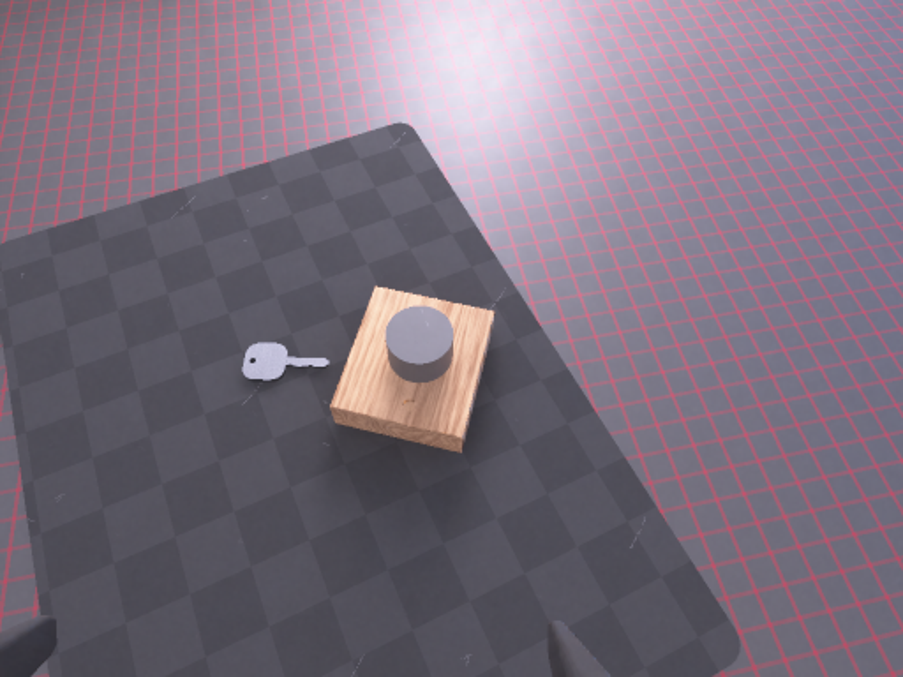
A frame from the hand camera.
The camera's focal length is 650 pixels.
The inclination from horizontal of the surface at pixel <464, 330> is 0 degrees.
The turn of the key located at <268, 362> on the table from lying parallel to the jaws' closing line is 0 degrees.
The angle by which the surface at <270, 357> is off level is 0 degrees.
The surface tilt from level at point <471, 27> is 0 degrees.
